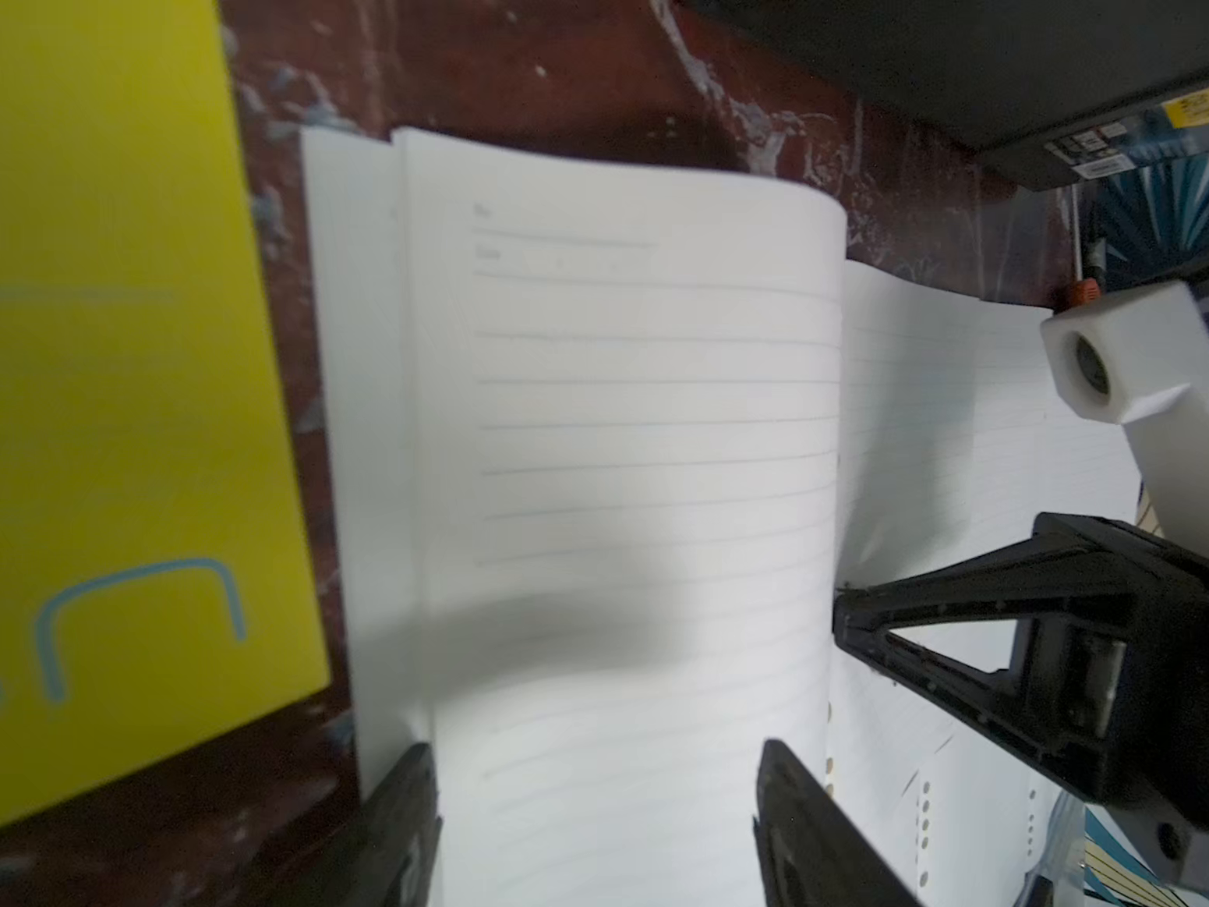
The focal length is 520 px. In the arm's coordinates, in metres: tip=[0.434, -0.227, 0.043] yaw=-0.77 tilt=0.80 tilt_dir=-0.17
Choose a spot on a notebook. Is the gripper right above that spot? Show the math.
Notebook: pixel (662, 420)
Where the gripper would land: (524, 711)
Gap right in the image: about 0.031 m
Gap up in the image: about 0.059 m
Image right, in the arm's axes = (cos(yaw), sin(yaw)) = (cos(-0.77), sin(-0.77)) = (0.718, -0.696)
Image up, in the arm's axes = (-sin(yaw), cos(yaw)) = (0.696, 0.718)
Move = gap right * image right + gap up * image up = 0.031 * (0.718, -0.696) + 0.059 * (0.696, 0.718) = (0.063, 0.021) m
New position = tip + move = (0.434, -0.227) + (0.063, 0.021) = (0.497, -0.206) m
Length of the move = sqrt(0.063^2 + 0.021^2) = 0.066 m
Lined up (within 0.02 m)? 0.066 >= 0.02, so no
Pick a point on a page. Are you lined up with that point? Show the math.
Page: pixel (958, 804)
Where the gripper would land: (524, 711)
Gap right in the image: about 0.288 m
Gap up in the image: about -0.142 m
Image right, in the arm's axes = (cos(yaw), sin(yaw)) = (cos(-0.77), sin(-0.77)) = (0.718, -0.696)
Image up, in the arm's axes = (-sin(yaw), cos(yaw)) = (0.696, 0.718)
Move = gap right * image right + gap up * image up = 0.288 * (0.718, -0.696) + (-0.142) * (0.696, 0.718) = (0.108, -0.302) m
New position = tip + move = (0.434, -0.227) + (0.108, -0.302) = (0.542, -0.529) m
Length of the move = sqrt(0.108^2 + (-0.302)^2) = 0.321 m
Lined up (within 0.02 m)? 0.321 >= 0.02, so no
